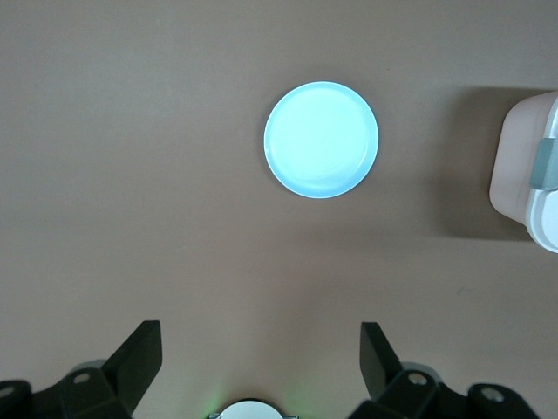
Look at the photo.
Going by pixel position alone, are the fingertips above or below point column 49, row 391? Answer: The fingertips appear above point column 49, row 391 in the shot.
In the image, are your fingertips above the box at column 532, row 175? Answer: No.
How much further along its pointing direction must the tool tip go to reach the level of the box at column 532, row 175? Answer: Close to 28.2 cm.
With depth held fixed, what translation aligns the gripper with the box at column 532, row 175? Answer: The offset is 33.6 cm to the right and 8.8 cm up.
